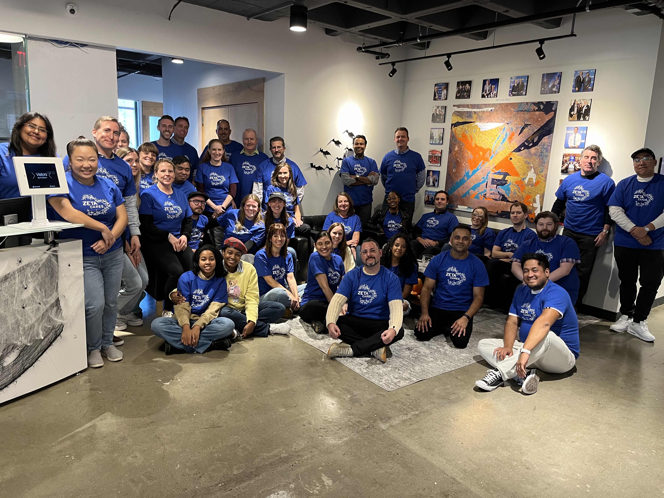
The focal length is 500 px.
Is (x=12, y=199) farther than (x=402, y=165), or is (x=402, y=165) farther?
(x=402, y=165)

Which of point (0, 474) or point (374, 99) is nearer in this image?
point (0, 474)

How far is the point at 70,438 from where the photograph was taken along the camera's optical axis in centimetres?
277

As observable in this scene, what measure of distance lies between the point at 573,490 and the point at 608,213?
3410 millimetres

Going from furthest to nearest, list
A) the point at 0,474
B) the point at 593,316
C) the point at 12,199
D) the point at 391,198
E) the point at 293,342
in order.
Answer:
the point at 391,198
the point at 593,316
the point at 293,342
the point at 12,199
the point at 0,474

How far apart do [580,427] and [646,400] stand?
2.59ft

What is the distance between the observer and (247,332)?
418 cm

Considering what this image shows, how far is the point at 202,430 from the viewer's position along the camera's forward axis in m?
2.89

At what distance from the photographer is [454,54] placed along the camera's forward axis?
21.8ft

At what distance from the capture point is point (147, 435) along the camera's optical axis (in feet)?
9.25

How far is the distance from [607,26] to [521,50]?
1.02 metres

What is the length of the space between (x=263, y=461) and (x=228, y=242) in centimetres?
221

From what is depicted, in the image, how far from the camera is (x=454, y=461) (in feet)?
8.89

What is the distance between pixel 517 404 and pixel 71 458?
2710 millimetres

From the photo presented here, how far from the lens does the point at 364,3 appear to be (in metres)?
4.92

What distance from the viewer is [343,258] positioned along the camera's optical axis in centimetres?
520

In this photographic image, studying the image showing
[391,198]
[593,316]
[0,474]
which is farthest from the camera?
[391,198]

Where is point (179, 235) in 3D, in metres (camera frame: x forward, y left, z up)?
(4.72, 1.43, 0.13)

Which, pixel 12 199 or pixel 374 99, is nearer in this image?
pixel 12 199

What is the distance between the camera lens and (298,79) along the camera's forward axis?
6.55 m

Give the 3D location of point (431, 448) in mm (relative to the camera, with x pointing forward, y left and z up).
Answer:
(2828, -557, -1117)

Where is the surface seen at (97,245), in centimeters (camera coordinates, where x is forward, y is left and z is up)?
(346, 161, 2)

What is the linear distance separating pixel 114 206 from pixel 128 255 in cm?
70
